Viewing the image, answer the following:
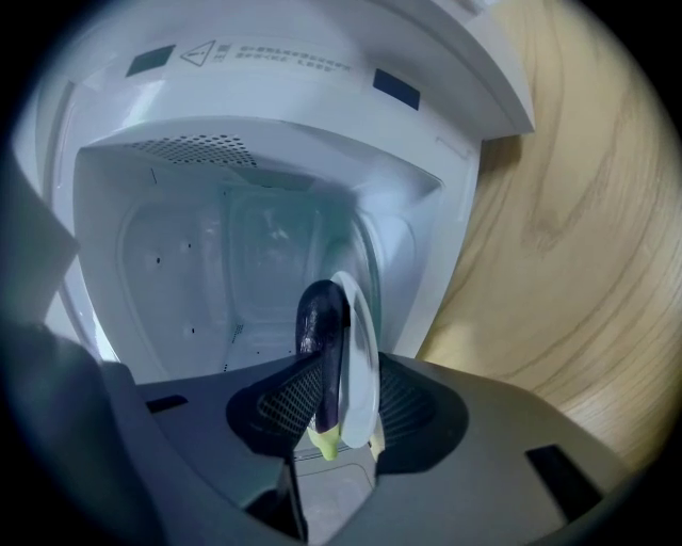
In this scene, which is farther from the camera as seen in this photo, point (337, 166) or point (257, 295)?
point (257, 295)

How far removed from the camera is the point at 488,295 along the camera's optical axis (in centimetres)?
8.3

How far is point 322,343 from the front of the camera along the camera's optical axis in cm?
11.7

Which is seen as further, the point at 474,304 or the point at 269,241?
the point at 269,241

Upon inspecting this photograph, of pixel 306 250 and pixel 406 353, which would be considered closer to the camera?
pixel 406 353

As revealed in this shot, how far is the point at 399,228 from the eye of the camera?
0.345 feet

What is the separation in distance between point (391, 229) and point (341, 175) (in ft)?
0.174

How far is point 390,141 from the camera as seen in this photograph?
2.06 inches

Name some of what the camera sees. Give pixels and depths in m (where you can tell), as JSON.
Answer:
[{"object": "dark purple eggplant", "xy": [321, 321], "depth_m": 0.120}, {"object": "white plate", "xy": [366, 341]}]

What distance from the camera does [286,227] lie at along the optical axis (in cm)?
29.1

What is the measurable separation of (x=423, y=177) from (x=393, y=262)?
0.059m

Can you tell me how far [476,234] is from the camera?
0.298ft

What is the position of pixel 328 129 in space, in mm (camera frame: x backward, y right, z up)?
(-45, -5, 49)

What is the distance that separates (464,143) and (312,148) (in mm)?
80

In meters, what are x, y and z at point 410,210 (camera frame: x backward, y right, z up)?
(-0.094, 0.042, 0.039)

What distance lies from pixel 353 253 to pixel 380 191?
7.4cm

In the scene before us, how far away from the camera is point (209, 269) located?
0.217 meters

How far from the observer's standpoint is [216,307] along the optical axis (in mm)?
239
